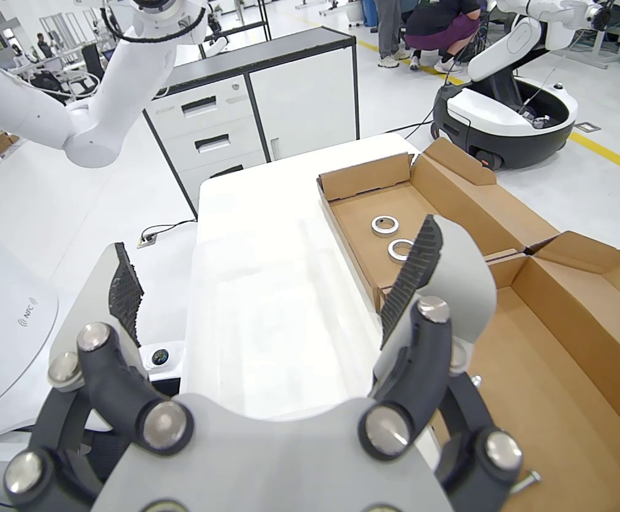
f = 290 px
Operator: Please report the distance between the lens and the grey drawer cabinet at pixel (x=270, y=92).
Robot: About 0.93m
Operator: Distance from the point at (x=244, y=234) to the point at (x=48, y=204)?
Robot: About 2.61m
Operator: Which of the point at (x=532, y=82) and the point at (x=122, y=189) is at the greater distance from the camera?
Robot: The point at (x=122, y=189)
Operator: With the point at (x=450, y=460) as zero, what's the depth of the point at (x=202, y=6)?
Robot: About 0.27m
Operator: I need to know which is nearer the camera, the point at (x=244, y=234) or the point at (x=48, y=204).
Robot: The point at (x=244, y=234)
